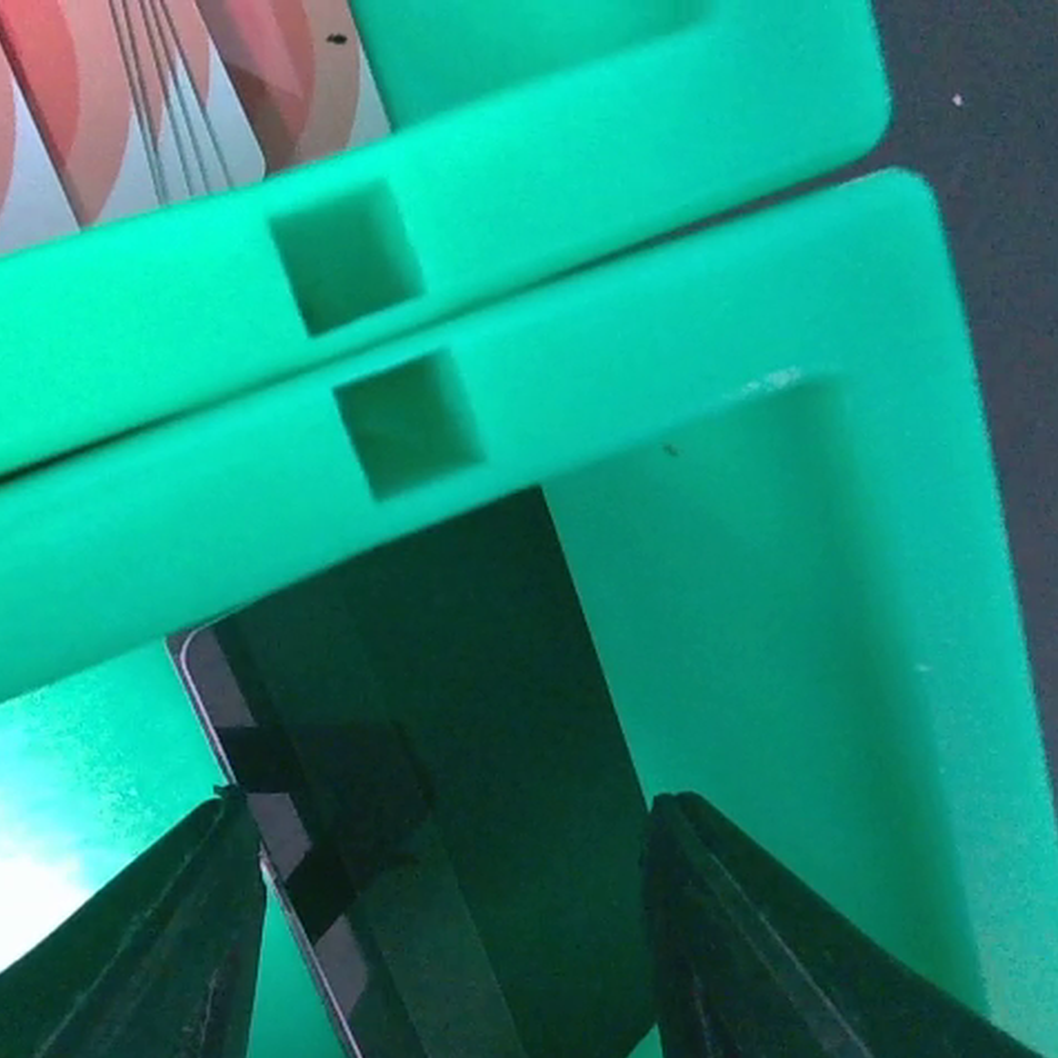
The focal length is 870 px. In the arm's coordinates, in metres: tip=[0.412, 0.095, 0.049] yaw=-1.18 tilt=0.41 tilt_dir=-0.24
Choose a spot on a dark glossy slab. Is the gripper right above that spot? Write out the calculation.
Dark glossy slab: at (376, 892)
Going straight down, the gripper lands at: (414, 762)
Gap right in the picture ~ -0.006 m
Gap up in the picture ~ -0.017 m
Picture right, in the arm's axes = (cos(yaw), sin(yaw)) = (cos(-1.18), sin(-1.18)) = (0.381, -0.925)
Picture up, in the arm's axes = (-sin(yaw), cos(yaw)) = (0.925, 0.381)
Move = gap right * picture right + gap up * picture up = -0.006 * (0.381, -0.925) + (-0.017) * (0.925, 0.381) = (-0.018, -0.001) m
New position = tip + move = (0.412, 0.095) + (-0.018, -0.001) = (0.394, 0.094) m
Length of the move = sqrt((-0.018)**2 + (-0.001)**2) = 0.018 m
Lined up (within 0.02 m)? 0.018 < 0.02, so yes
